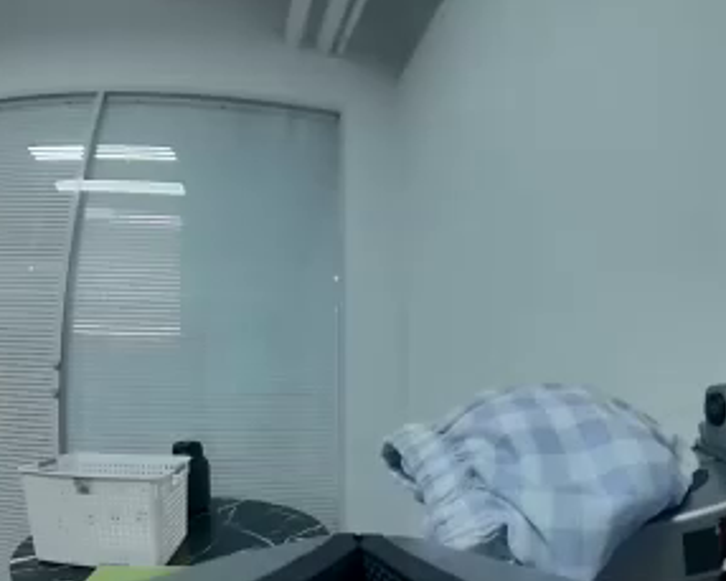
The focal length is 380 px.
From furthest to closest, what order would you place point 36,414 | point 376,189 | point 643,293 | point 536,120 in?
point 376,189
point 36,414
point 536,120
point 643,293

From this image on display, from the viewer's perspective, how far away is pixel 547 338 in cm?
83.2

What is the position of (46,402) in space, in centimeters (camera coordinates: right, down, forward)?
(-118.0, 37.9, 113.6)

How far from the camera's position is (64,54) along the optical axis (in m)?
1.42

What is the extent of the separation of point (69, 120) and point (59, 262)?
2.172ft

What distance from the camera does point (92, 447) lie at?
3.814ft

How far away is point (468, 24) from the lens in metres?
1.28

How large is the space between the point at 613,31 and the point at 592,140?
25.8cm

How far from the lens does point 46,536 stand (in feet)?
1.91

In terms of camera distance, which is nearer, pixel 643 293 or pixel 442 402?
pixel 643 293

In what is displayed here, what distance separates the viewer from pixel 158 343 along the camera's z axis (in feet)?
4.33

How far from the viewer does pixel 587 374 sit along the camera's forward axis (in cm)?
70.4

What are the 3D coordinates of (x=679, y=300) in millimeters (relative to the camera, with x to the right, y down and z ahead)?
(527, 1, 539)

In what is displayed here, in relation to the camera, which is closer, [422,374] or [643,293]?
[643,293]

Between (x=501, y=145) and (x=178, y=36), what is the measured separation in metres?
1.59

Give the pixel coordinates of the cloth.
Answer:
[544, 475]

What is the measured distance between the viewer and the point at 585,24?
0.77 m

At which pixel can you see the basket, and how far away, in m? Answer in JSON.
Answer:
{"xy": [105, 506], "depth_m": 0.618}

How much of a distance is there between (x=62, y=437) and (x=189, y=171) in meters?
1.17
